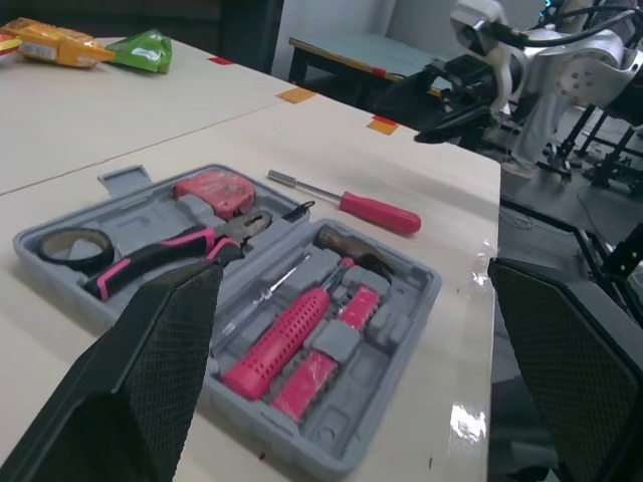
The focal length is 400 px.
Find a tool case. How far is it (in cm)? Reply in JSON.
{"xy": [358, 362], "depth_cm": 24.8}
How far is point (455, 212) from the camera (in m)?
0.494
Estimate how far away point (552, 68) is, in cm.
38.8
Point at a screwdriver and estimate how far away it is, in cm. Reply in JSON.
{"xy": [403, 221], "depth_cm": 40.5}
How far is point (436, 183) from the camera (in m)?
0.561
